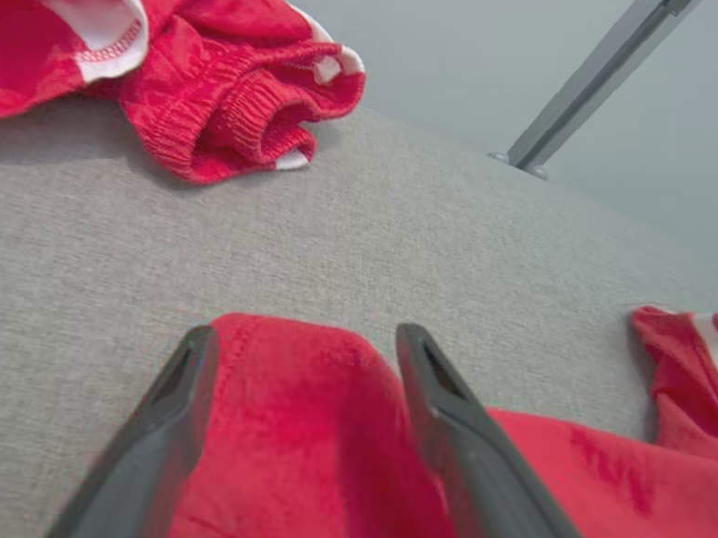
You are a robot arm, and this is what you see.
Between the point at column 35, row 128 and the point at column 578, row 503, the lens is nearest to the point at column 578, row 503.
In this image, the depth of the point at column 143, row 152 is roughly 8.0 in.
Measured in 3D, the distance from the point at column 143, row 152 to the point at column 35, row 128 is 1.8 in.
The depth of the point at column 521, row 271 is 10.6 in.
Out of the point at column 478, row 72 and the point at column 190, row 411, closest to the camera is the point at column 190, row 411.
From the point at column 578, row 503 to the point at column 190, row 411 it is 4.9 in.
